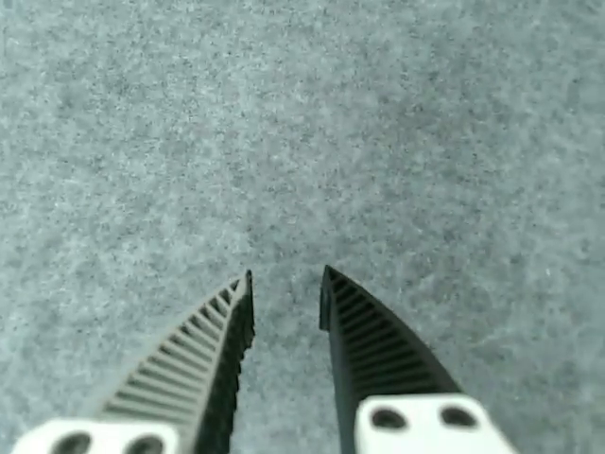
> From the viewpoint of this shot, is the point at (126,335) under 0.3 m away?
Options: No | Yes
Yes
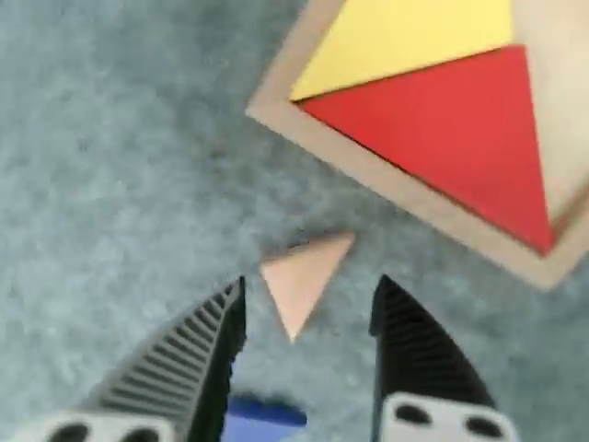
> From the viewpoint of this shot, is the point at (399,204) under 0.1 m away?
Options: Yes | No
No
